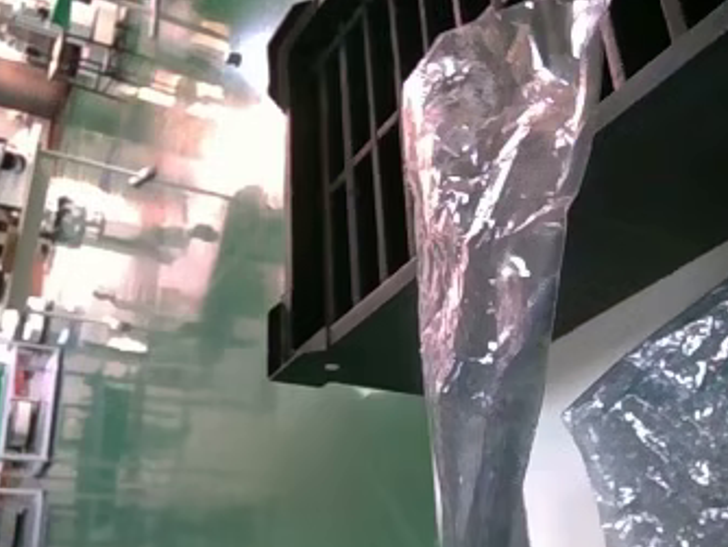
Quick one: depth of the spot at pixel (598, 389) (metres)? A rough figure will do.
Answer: 0.54 metres.
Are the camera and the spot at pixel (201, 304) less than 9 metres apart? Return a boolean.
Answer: True
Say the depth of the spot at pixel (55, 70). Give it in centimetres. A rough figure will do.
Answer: 695 centimetres.
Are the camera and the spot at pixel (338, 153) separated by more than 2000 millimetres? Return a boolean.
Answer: False
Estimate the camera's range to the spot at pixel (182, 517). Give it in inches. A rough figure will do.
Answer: 166 inches.
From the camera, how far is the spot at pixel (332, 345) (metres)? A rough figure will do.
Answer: 0.59 metres.
